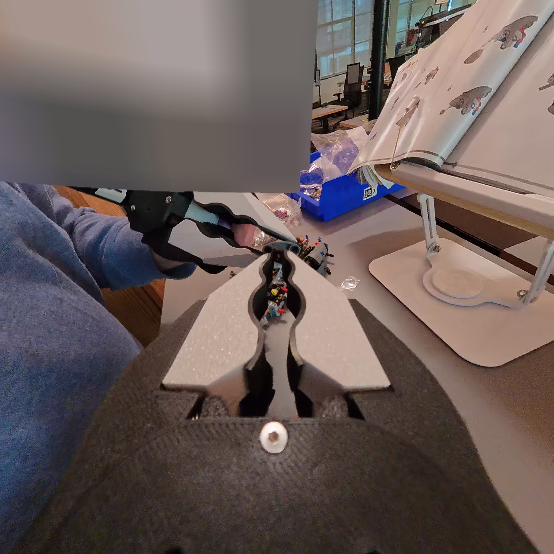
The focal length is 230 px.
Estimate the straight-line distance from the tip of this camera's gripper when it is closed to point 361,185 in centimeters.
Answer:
48.8

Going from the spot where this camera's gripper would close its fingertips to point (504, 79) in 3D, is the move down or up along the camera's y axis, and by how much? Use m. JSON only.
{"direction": "up", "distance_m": 0.181}

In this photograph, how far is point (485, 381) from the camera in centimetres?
25.7

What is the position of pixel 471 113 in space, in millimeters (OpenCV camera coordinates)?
(198, -167, 238)

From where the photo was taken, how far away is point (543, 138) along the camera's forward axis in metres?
0.198

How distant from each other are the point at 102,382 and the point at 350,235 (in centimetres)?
47.8

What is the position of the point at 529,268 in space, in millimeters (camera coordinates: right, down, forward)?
(386, -13, 354)

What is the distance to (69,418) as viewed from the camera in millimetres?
190

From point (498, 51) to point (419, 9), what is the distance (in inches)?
296.85

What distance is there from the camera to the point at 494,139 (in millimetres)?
225

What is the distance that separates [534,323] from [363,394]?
375 millimetres

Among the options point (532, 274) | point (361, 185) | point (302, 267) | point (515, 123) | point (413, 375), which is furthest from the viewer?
point (361, 185)

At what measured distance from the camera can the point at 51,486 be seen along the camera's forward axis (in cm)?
16.8

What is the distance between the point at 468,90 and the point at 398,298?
0.254m

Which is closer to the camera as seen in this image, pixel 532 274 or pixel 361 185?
pixel 532 274

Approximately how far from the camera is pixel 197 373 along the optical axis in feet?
0.217

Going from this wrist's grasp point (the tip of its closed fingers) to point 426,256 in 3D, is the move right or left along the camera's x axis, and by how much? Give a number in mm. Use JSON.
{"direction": "right", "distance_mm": 264}

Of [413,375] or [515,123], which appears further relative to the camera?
[515,123]

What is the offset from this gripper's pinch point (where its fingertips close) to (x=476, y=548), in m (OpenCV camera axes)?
(0.031, 0.058, -0.116)

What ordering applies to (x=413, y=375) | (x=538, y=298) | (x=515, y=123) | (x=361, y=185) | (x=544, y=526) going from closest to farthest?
1. (x=413, y=375)
2. (x=544, y=526)
3. (x=515, y=123)
4. (x=538, y=298)
5. (x=361, y=185)

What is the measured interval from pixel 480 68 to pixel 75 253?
1.583ft

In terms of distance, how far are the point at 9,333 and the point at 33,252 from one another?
93 mm

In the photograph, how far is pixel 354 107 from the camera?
439.1cm

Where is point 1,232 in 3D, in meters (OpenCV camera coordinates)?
(-0.233, -0.037, 0.196)

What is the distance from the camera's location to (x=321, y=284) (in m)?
0.103

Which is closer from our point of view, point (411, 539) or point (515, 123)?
point (411, 539)

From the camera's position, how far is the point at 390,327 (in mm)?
330
